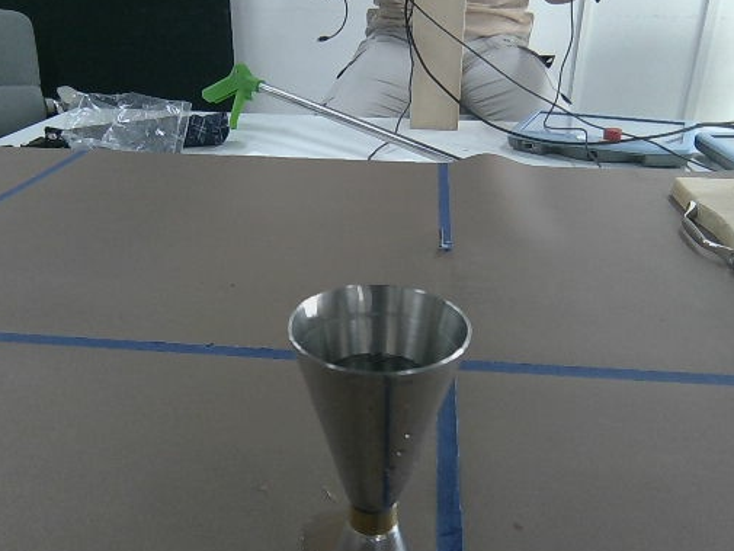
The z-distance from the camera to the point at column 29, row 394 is 14 in.
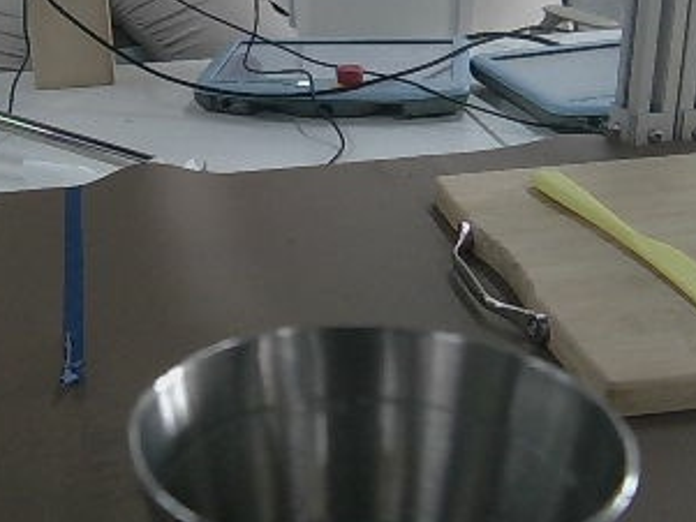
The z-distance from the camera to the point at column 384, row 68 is 47 in.
